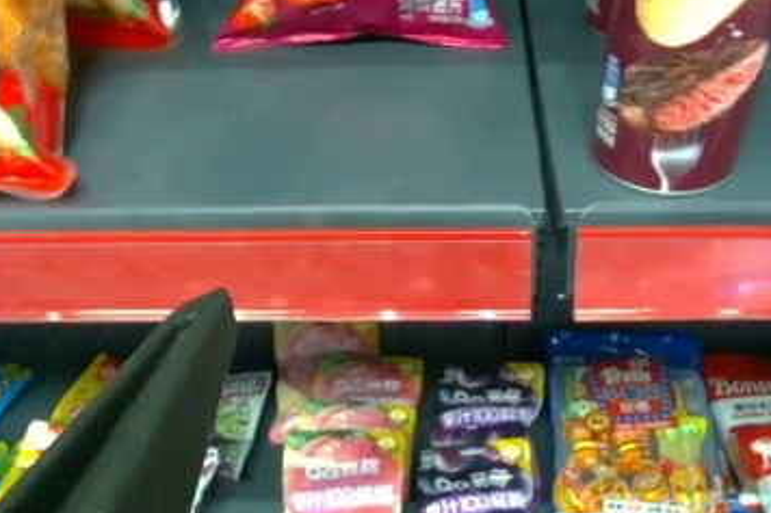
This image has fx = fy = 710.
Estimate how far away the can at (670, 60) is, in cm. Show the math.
True size ≈ 5.9 cm
Opposite edges: (607, 49), (758, 76)
Apparent size = √((758 − 607)² + (76 − 49)²) = 153 px
Distance from the camera = focal length × true size ÷ apparent size = 710 × 5.9 ÷ 153 = 27.4 cm
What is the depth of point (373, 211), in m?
0.295
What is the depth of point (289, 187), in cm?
30.8
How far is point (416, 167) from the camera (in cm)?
31.8
